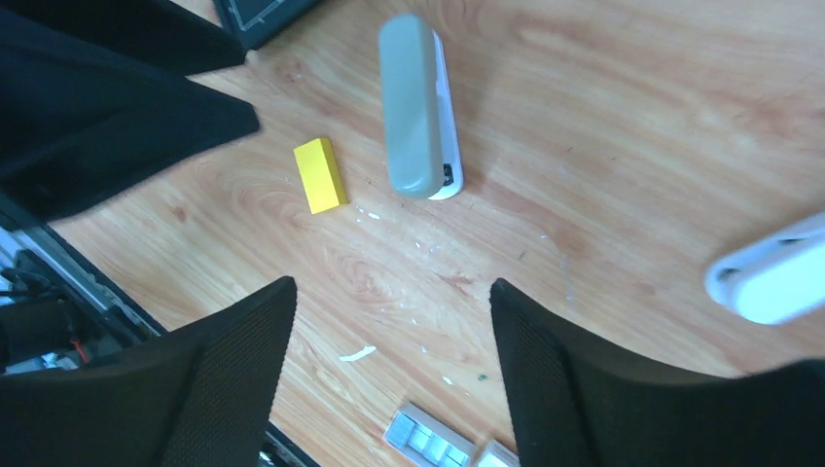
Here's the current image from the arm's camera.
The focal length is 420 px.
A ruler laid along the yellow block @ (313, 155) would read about 0.049 m.
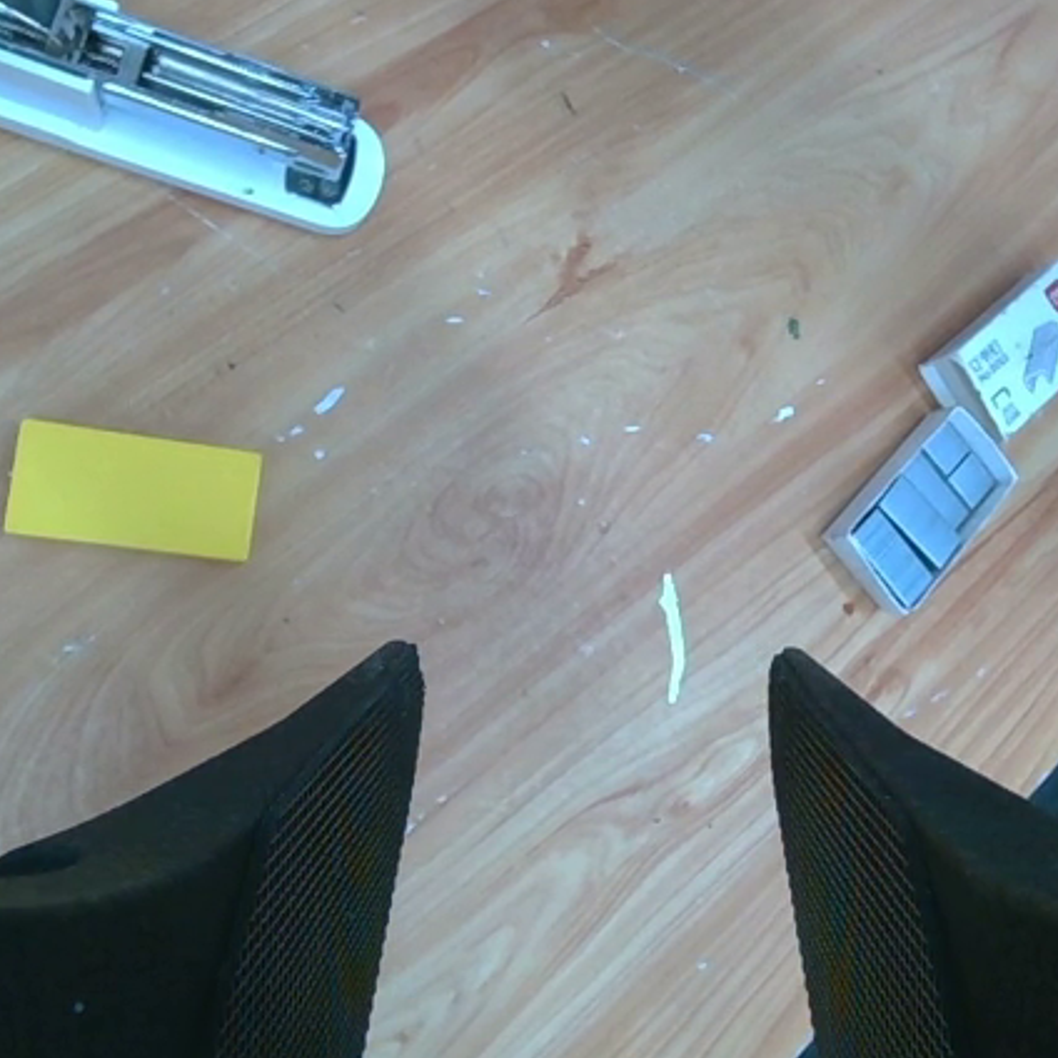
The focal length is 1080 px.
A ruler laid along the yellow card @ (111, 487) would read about 0.049 m.
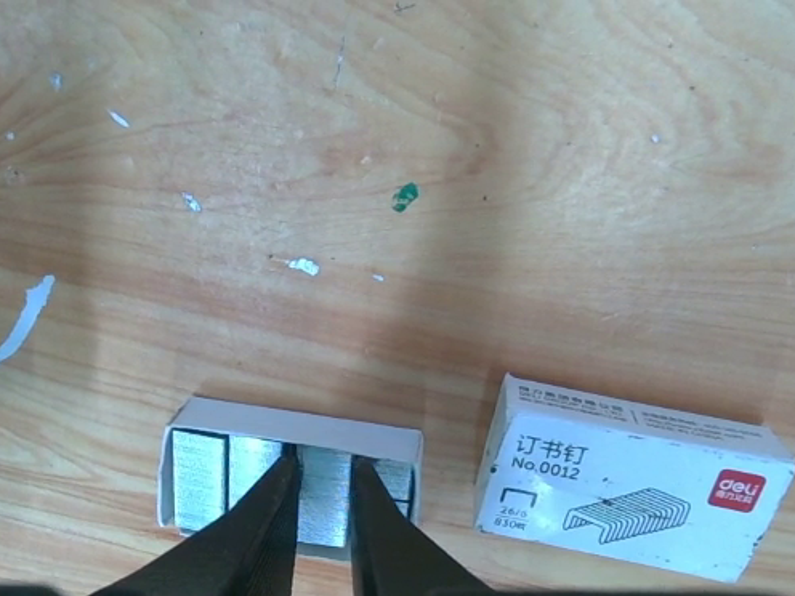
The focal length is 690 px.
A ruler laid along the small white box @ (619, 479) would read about 0.056 m.
